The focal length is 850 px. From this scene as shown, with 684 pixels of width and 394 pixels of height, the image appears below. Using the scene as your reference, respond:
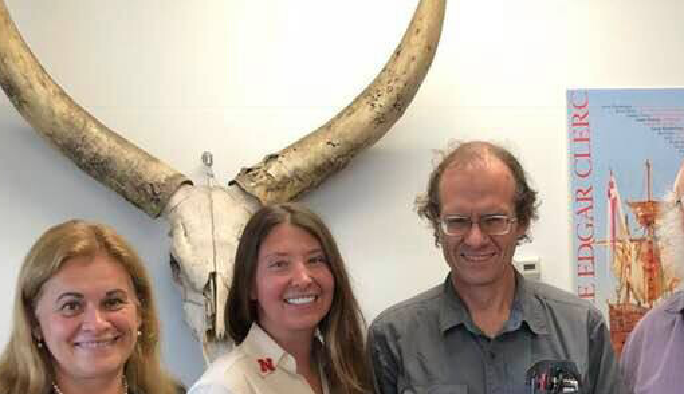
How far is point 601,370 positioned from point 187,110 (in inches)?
58.0

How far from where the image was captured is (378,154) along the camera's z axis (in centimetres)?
264

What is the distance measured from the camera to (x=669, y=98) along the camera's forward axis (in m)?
2.74

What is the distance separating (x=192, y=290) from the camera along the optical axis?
2.31 metres

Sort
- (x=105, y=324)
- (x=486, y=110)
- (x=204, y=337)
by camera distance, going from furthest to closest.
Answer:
(x=486, y=110) > (x=204, y=337) > (x=105, y=324)

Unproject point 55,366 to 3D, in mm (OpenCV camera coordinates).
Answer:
(-516, 309, 1571)

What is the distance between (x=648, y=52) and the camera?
2.76m

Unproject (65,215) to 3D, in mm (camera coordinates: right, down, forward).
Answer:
(-796, 56, 2541)

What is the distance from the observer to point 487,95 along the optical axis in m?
2.69

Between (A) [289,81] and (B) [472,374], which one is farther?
(A) [289,81]

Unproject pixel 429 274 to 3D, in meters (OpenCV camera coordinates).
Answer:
(0.28, 0.24, 2.66)

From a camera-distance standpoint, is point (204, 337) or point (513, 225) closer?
point (513, 225)

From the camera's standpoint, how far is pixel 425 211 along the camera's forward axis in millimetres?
1821

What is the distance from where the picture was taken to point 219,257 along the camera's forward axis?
2.26 meters

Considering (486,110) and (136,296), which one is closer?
(136,296)

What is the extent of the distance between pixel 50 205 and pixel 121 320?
110cm

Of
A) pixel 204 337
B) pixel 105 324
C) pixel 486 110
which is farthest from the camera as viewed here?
pixel 486 110

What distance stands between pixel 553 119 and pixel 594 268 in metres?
0.50

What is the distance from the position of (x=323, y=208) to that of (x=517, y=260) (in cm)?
63

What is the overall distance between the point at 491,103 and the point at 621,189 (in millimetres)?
510

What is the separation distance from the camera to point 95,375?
5.09 feet

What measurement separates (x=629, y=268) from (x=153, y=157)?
4.97 feet

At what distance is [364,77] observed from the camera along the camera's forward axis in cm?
265
